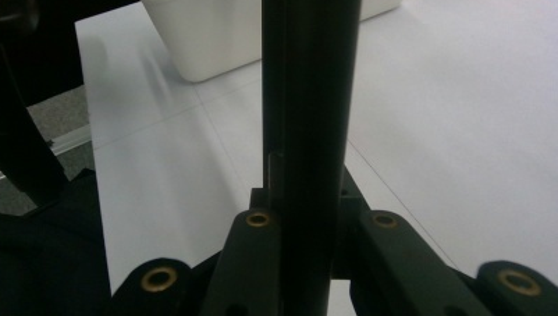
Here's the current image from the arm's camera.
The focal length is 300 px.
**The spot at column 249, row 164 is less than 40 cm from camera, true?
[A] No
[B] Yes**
[B] Yes

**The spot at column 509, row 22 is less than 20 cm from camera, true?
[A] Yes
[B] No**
[B] No

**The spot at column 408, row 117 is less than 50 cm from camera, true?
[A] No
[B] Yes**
[B] Yes

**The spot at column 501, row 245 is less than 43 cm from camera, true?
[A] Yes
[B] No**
[A] Yes

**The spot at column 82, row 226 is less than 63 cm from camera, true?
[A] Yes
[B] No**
[A] Yes

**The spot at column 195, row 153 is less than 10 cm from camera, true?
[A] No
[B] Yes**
[A] No

